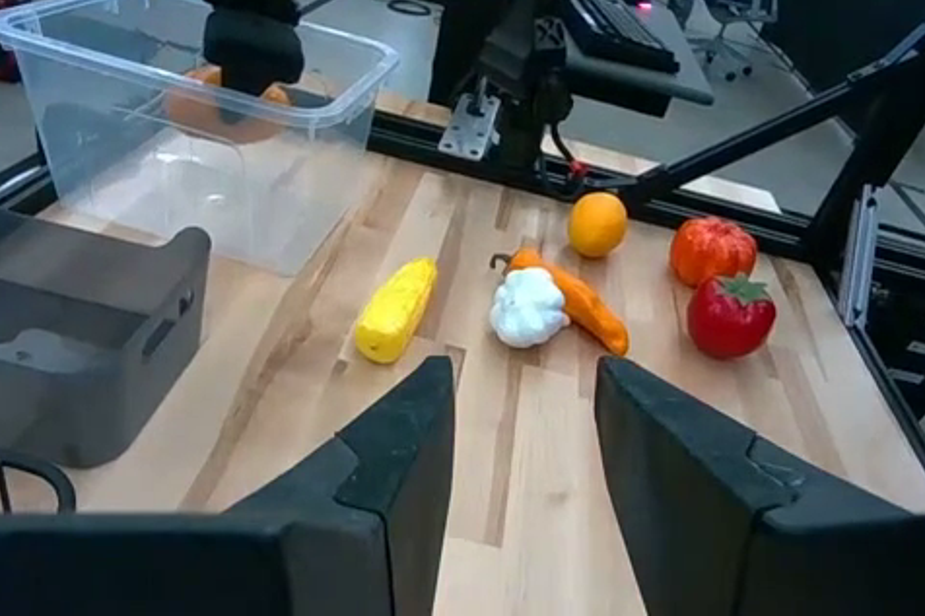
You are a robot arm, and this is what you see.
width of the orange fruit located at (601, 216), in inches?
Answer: 2.2in
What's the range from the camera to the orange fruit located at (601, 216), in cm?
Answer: 59.9cm
